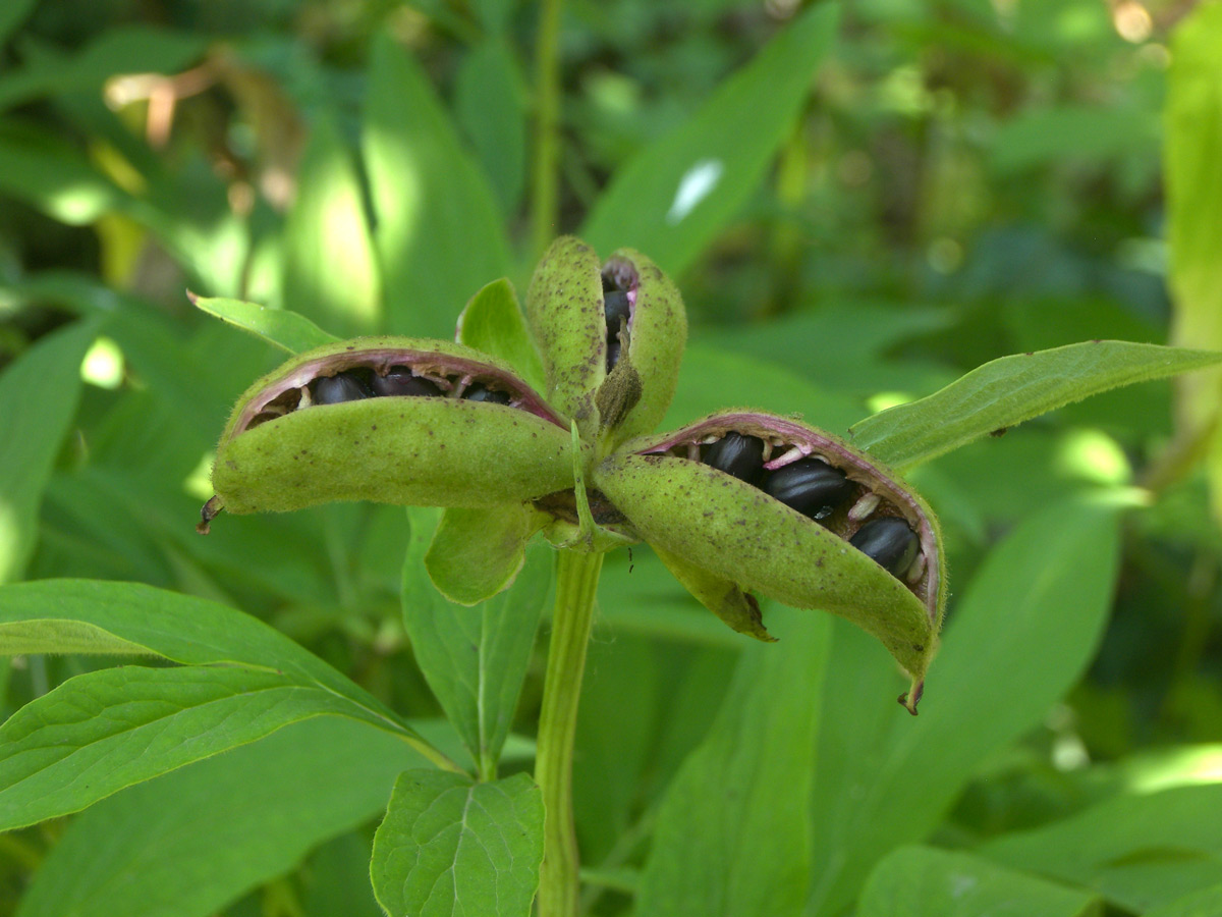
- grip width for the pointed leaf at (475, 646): 1.3 centimeters
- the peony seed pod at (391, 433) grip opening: 1.5 centimeters
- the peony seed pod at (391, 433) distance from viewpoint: 14.7 centimeters
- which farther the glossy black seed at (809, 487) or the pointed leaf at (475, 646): the pointed leaf
